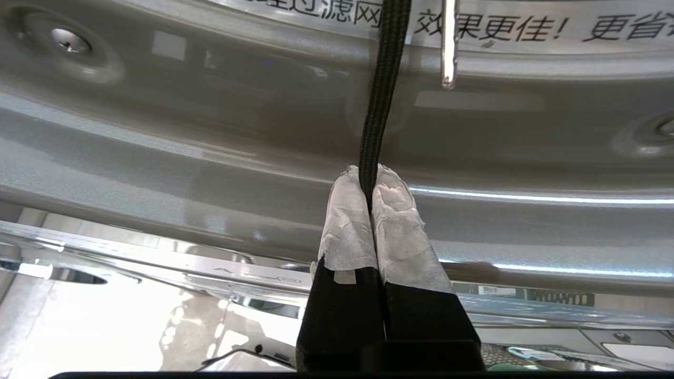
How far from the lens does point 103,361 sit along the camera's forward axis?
122.9cm

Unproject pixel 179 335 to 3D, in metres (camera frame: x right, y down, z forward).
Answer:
(-0.582, 0.529, 1.253)

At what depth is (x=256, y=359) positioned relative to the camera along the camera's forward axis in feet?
3.814

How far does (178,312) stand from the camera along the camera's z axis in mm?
1282

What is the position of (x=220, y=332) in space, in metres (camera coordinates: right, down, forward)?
(-0.434, 0.522, 1.256)

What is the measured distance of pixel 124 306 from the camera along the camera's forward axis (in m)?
1.292

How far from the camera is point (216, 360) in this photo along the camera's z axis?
1.105 meters

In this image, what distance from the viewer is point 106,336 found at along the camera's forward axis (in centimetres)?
125.8

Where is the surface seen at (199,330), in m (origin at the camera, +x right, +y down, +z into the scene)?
(-0.511, 0.514, 1.259)

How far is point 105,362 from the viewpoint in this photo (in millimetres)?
1227

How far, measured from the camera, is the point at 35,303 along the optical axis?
1.310 metres

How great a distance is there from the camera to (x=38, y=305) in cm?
130.6
